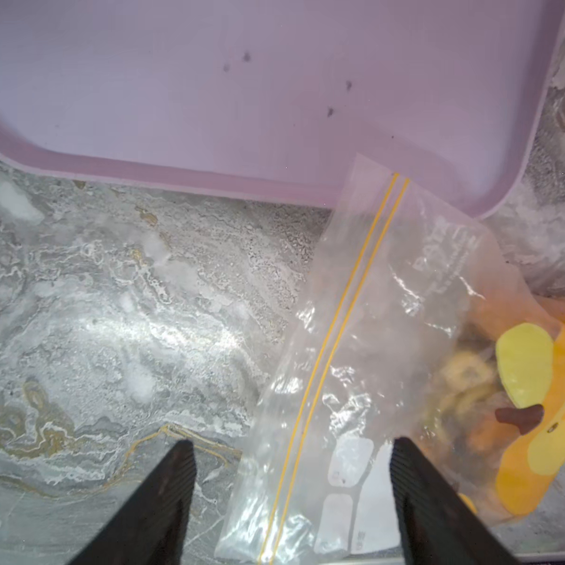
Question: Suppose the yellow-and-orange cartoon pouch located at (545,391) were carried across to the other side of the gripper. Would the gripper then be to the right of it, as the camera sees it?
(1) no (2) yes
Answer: 2

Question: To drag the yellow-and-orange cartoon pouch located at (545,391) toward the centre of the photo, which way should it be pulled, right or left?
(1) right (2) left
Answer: 2

